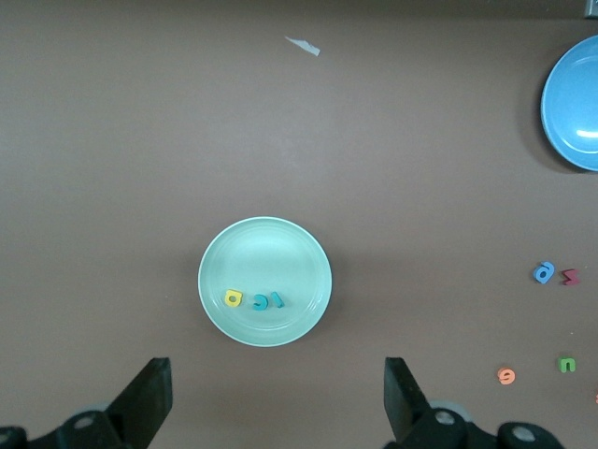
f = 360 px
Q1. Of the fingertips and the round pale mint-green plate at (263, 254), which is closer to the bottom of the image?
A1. the fingertips

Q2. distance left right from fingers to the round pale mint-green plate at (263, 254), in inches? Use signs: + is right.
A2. -2.0

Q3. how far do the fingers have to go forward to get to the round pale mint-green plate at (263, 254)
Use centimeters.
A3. 39.0

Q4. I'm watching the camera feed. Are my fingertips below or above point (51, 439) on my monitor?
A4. above

